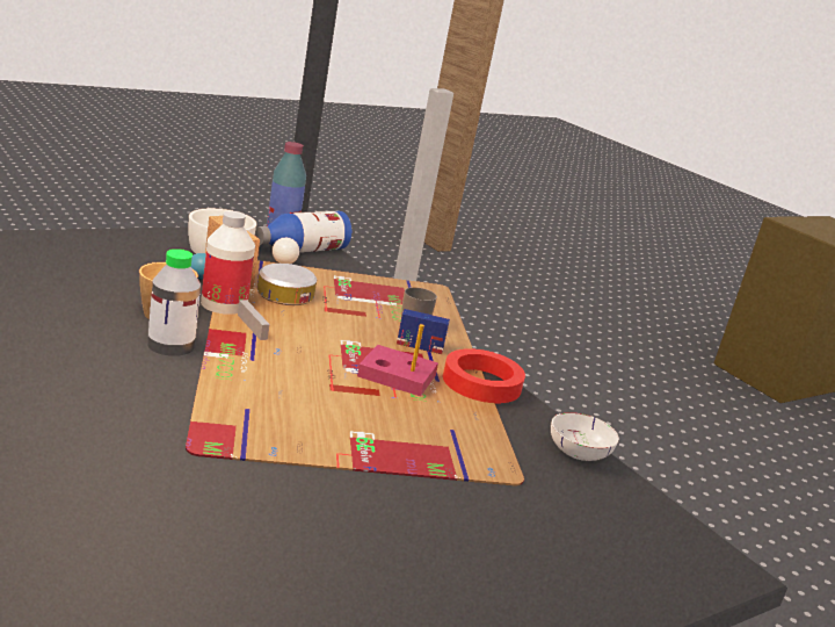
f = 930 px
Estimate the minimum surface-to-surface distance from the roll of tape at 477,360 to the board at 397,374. 9 millimeters
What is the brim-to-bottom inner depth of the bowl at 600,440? 23 millimeters
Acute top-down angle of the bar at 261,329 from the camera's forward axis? 36 deg
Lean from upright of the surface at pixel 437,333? 0 deg
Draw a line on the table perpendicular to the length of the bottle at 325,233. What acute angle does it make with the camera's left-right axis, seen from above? 46 deg
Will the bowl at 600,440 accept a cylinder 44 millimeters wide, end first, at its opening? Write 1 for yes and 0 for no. 1
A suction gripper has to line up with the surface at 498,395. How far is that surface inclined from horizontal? 90 deg
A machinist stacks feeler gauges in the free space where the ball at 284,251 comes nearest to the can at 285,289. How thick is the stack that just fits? 66 millimeters
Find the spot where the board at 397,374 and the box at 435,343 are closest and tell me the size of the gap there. 57 millimeters
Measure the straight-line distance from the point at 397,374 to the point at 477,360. 142 millimeters
